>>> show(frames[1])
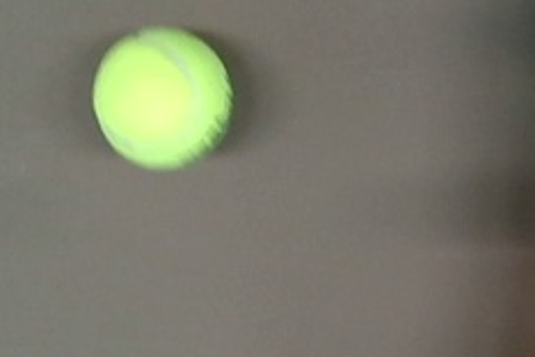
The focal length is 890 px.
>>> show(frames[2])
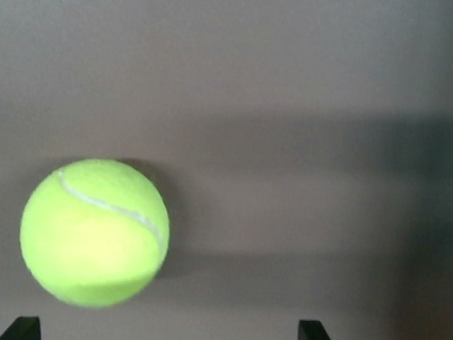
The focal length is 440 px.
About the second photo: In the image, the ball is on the left.
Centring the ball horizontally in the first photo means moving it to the right.
